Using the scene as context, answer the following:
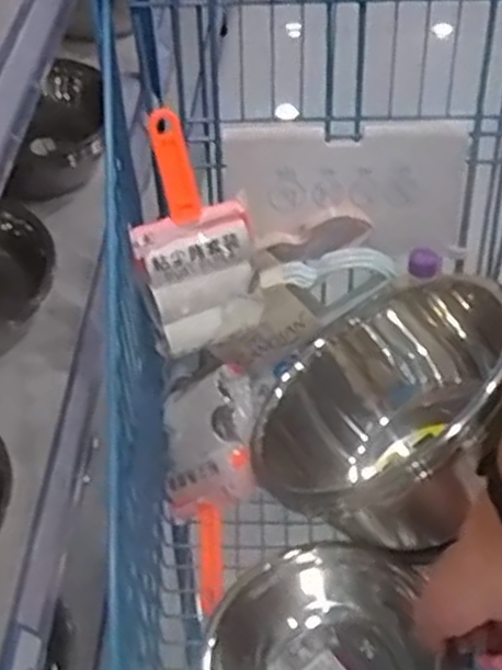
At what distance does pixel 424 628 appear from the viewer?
2.143 feet

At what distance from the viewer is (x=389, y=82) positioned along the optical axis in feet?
2.764

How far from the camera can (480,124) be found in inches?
34.02

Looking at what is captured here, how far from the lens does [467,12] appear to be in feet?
2.626

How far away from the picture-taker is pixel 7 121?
0.659 meters

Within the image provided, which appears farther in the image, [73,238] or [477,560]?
[73,238]

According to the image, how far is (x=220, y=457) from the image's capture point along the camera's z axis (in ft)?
2.733

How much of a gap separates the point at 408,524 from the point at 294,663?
162 mm

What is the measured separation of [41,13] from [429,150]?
400 mm

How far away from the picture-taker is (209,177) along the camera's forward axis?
0.899 m

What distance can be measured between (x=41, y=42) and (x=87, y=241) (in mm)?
409

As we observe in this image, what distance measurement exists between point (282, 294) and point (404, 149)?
0.195m

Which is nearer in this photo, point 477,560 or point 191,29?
point 477,560

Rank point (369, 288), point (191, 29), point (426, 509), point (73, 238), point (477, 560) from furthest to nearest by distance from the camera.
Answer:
point (73, 238) > point (369, 288) > point (191, 29) > point (426, 509) > point (477, 560)

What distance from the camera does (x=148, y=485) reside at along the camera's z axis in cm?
88.4

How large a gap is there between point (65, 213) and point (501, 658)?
750mm

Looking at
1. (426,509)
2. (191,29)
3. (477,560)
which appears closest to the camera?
(477,560)

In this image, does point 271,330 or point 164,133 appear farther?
point 271,330

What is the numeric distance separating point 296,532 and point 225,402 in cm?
14.8

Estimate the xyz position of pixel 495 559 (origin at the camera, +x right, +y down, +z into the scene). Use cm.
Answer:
(16.1, 14.7, 56.8)

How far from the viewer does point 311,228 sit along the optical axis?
893 millimetres

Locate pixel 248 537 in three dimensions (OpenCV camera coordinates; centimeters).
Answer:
(-0.2, 20.3, 87.4)

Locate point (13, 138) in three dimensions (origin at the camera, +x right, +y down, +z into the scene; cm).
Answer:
(-18.5, -15.4, 66.7)
